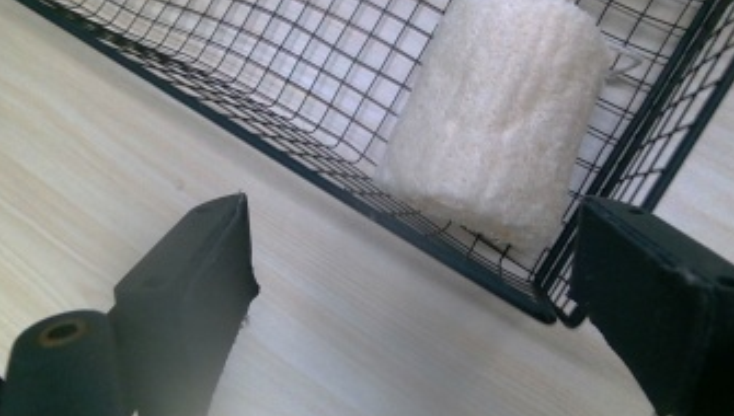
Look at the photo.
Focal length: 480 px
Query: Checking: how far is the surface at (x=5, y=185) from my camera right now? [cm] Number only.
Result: 28.3
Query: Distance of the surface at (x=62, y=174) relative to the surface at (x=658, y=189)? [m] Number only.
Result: 0.291
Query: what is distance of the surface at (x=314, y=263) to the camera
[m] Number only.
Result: 0.225
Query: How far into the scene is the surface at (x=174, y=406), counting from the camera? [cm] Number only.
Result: 7.1
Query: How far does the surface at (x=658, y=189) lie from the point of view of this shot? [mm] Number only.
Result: 119
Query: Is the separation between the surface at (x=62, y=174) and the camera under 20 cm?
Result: No
